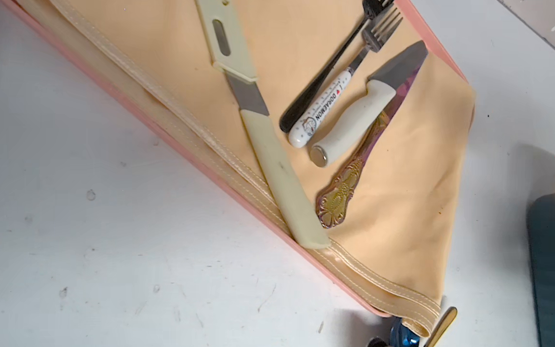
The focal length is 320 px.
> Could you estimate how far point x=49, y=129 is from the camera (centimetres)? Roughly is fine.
Approximately 18 centimetres
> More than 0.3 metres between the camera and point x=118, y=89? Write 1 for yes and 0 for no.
0
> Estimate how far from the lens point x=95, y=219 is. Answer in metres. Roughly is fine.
Approximately 0.18 metres
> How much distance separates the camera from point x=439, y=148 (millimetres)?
Approximately 305 millimetres
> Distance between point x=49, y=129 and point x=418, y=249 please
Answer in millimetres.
Approximately 263 millimetres
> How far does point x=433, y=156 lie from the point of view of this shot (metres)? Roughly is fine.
Approximately 0.30 metres
